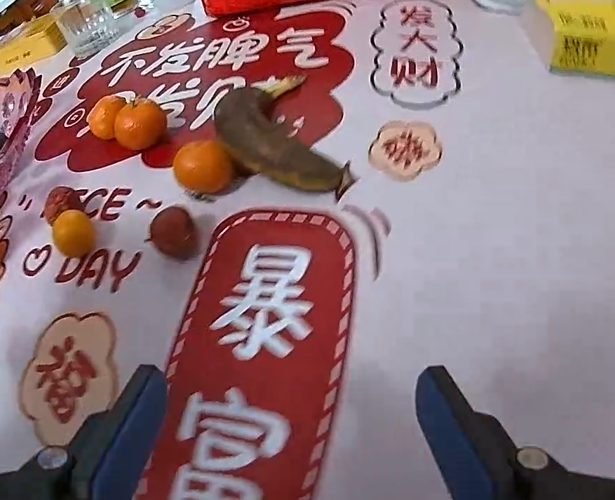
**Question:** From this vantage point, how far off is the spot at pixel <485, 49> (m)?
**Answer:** 0.347

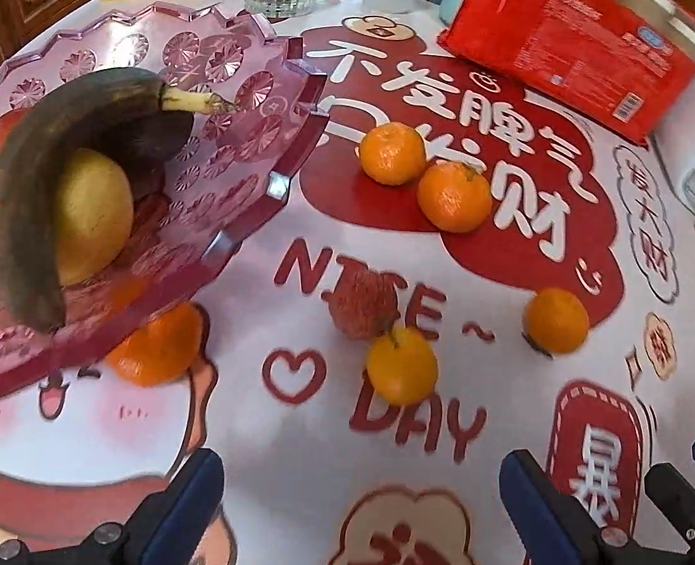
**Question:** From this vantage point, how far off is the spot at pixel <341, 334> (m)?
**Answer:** 0.195

